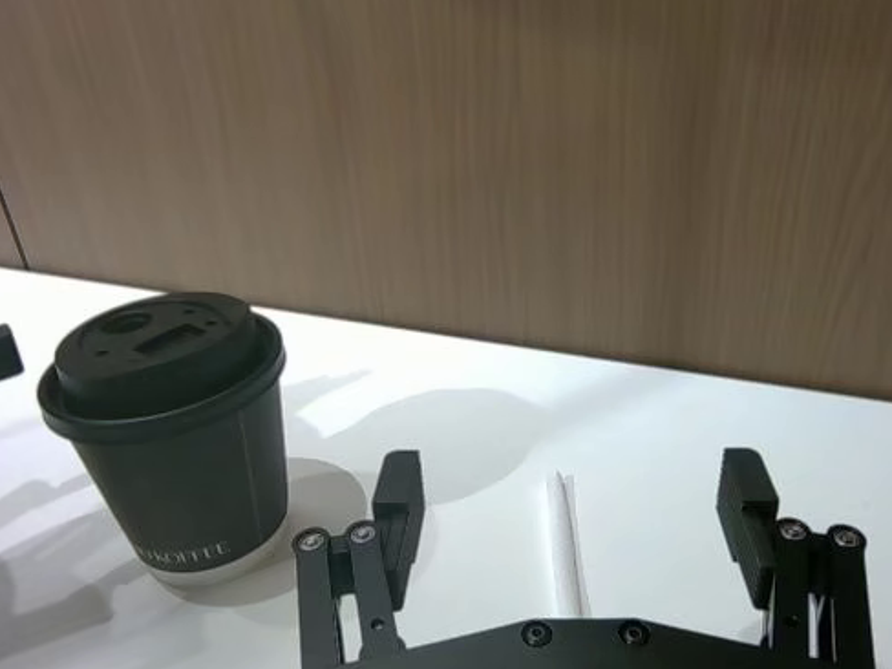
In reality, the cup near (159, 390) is 8 centimetres wide.
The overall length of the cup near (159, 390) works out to 12 centimetres.
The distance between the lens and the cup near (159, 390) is 25 centimetres.
